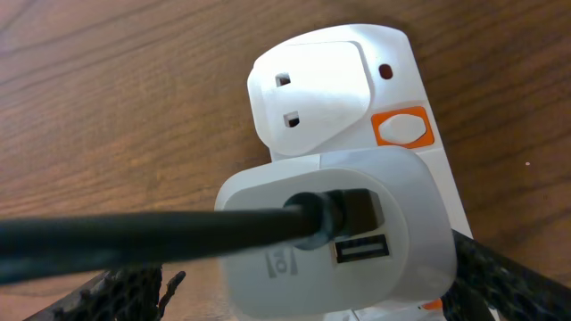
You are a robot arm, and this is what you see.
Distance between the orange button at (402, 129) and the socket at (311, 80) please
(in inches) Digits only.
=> 1.6
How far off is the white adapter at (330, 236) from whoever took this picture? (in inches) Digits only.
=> 1.7
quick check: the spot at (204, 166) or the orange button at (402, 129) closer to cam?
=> orange button at (402, 129)
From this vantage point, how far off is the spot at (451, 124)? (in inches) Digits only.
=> 4.9
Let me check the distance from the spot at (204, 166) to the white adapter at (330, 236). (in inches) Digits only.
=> 5.0
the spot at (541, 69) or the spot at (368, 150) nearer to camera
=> spot at (368, 150)
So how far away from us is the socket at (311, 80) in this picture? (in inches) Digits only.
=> 4.5
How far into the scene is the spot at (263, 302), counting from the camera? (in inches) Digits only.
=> 3.1
